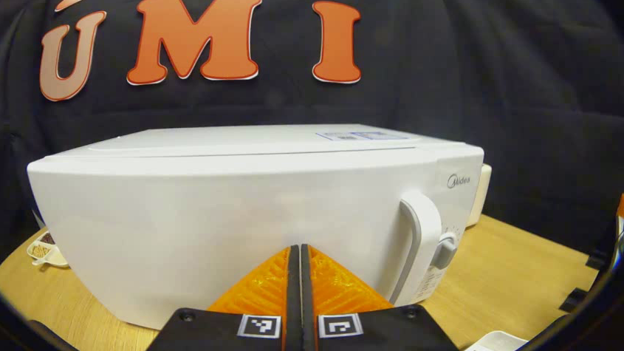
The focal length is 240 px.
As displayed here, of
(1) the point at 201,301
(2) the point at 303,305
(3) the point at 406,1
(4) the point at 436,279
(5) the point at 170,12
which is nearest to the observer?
(2) the point at 303,305

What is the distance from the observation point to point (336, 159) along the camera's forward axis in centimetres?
14.2

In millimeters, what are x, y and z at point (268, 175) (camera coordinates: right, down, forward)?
(-24, 0, 130)

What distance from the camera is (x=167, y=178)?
116 mm

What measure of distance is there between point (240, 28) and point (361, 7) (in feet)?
1.384

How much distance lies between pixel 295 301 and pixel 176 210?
3.49 inches

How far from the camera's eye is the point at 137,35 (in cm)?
39.7

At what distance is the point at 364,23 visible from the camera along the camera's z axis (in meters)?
0.611

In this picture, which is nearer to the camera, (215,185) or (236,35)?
(215,185)

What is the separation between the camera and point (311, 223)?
0.482 feet

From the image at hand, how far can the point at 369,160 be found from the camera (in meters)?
0.146

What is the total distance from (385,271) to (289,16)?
0.705 m

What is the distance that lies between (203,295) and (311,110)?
0.594 meters

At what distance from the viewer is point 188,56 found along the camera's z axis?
0.476 m

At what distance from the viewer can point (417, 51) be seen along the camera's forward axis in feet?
2.324

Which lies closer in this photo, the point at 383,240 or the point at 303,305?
the point at 303,305

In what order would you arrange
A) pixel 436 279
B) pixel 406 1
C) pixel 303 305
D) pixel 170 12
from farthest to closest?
pixel 406 1 > pixel 170 12 > pixel 436 279 > pixel 303 305

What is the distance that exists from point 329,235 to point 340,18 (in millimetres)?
734

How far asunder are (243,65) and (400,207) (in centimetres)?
57.0

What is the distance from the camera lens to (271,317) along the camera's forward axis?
0.254 ft

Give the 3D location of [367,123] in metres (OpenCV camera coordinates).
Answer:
(0.178, -0.183, 0.720)

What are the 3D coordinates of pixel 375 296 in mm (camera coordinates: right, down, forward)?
(32, 67, 99)

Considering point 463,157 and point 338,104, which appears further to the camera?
point 338,104
